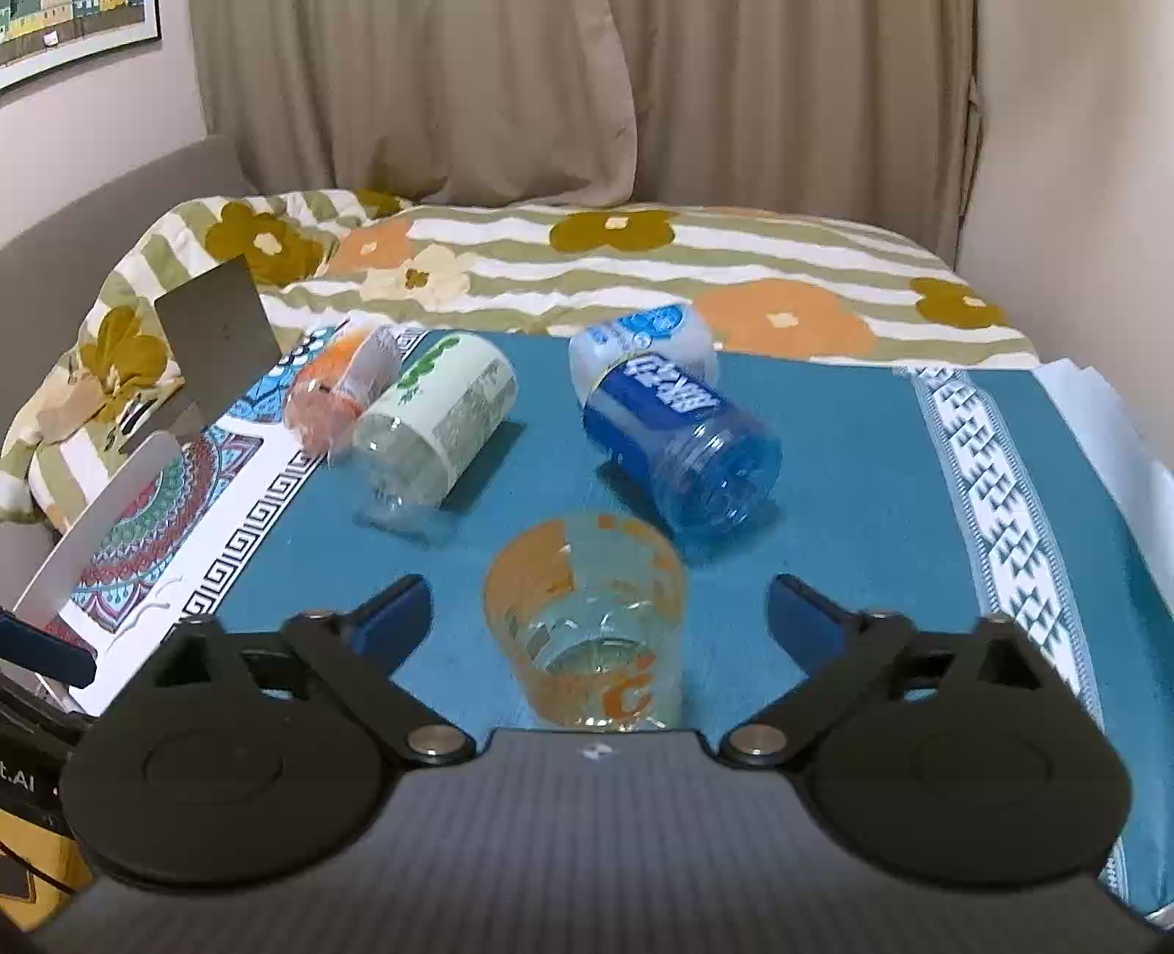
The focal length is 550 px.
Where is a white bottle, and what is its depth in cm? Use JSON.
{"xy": [674, 332], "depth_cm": 29.4}
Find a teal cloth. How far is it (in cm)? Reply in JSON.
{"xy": [862, 521], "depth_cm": 26.2}
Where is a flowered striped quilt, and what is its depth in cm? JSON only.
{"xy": [784, 286], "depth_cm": 85.3}
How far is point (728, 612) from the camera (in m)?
0.23
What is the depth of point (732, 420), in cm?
24.2
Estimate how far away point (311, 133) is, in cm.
125.5
